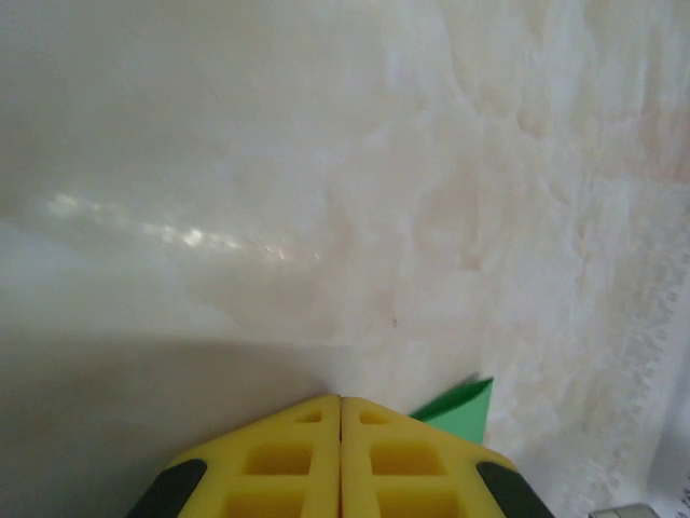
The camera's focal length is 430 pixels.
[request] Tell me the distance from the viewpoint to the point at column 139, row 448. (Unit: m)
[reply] 0.066 meters
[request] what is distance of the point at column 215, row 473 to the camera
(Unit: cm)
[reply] 6.2 centimeters
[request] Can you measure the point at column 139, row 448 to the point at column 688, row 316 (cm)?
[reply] 60.9 centimeters
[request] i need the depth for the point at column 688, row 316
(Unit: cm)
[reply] 48.7 centimeters
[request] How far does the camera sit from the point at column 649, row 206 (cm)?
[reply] 25.0 centimeters
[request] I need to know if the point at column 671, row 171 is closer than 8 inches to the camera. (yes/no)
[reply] no
